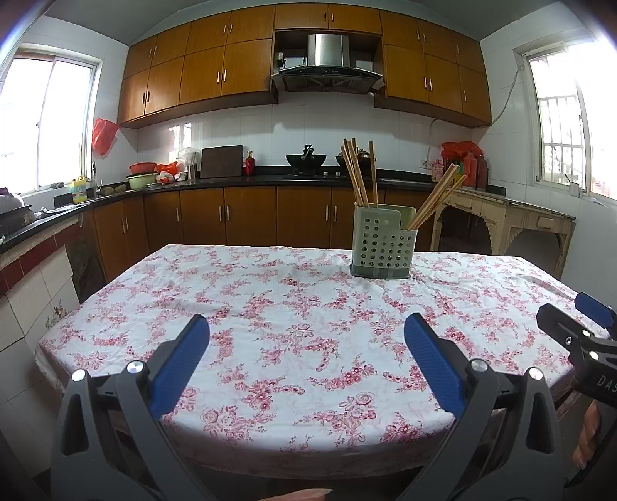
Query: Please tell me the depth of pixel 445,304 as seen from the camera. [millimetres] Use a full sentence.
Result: Pixel 445,304 is at a depth of 368 mm.
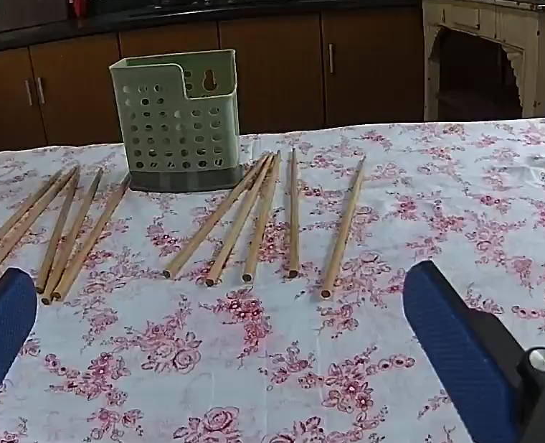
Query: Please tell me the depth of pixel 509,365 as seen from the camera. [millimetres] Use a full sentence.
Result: Pixel 509,365 is at a depth of 75 mm.
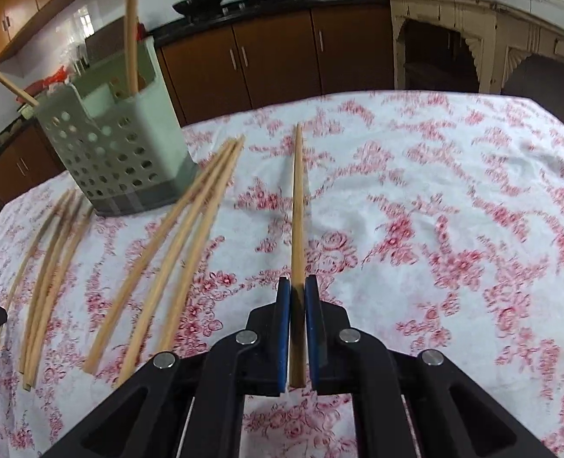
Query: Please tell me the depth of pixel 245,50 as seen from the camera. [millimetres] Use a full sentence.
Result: Pixel 245,50 is at a depth of 1090 mm.
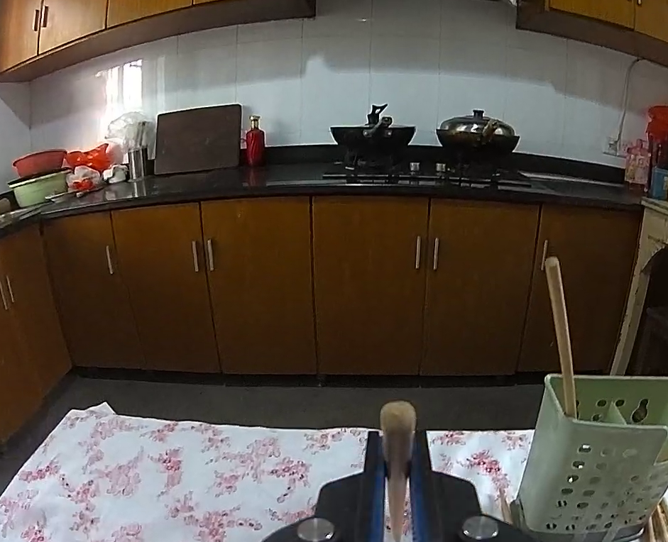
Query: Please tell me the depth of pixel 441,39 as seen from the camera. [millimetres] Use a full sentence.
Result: Pixel 441,39 is at a depth of 1712 mm.
